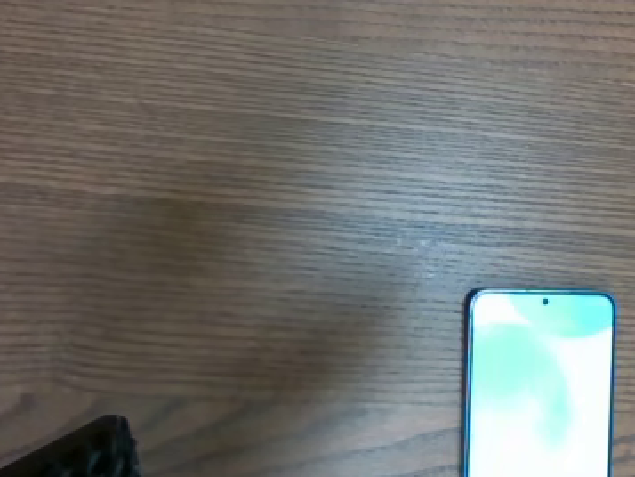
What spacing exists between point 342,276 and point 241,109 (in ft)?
0.295

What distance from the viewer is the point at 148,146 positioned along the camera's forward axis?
27.5 cm

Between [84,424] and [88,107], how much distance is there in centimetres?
14.0

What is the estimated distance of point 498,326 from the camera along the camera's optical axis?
26.5 centimetres

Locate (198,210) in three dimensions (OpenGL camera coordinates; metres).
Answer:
(-0.052, 0.012, -0.275)

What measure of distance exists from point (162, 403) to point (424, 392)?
120 mm

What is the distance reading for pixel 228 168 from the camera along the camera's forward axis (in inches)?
10.82

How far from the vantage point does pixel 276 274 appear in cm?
27.5

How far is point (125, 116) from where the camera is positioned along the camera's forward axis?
0.275m

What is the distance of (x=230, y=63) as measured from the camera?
27.5 centimetres

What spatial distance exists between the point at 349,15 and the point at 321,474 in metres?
0.217

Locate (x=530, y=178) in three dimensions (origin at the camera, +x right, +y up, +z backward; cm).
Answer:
(10.6, 3.0, -27.5)

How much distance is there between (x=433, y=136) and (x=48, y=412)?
0.213m

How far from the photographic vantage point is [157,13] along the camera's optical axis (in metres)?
0.275

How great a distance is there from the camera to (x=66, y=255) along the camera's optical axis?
0.275 metres

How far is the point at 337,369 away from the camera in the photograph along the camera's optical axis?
27.5 cm

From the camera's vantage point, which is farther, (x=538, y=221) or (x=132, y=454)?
(x=538, y=221)

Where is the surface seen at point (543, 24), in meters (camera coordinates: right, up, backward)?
(0.112, 0.107, -0.274)

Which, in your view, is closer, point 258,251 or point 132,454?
point 132,454

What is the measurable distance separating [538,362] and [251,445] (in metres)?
0.140
